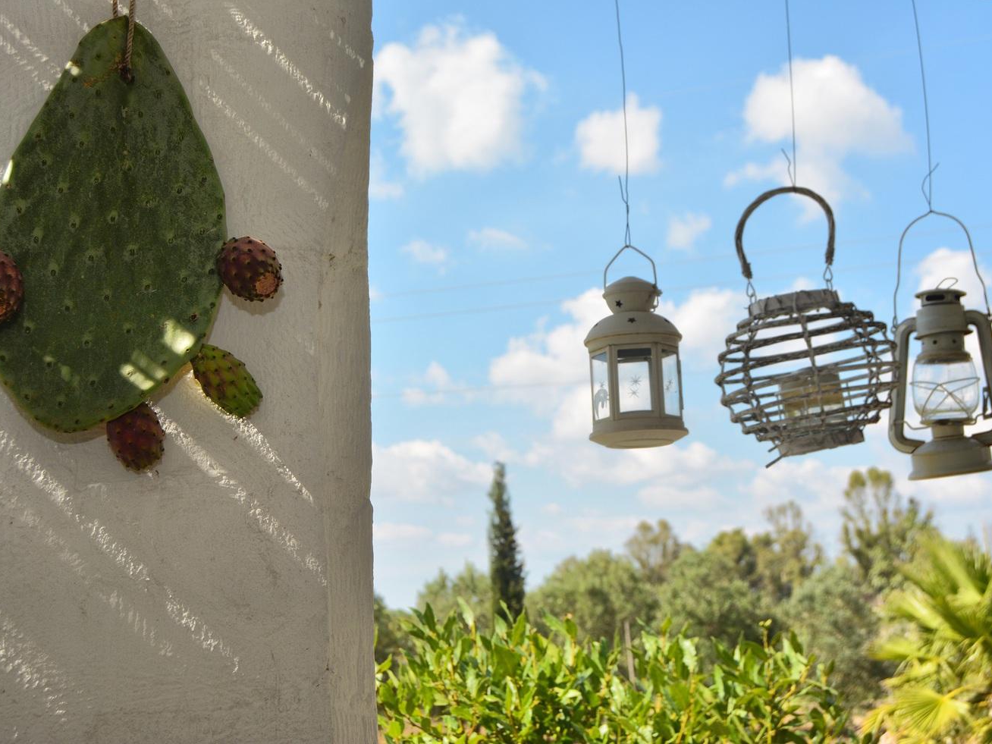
the small green prickly pear located at (226, 380) z-depth (cm)	126
the green cactus pad located at (105, 236) z-depth (cm)	129
pixel (270, 60) depth (from camera) (cm)	133
pixel (159, 5) observed depth (cm)	133
the green cactus pad located at (105, 236) / the small green prickly pear located at (226, 380) distance (cm)	16
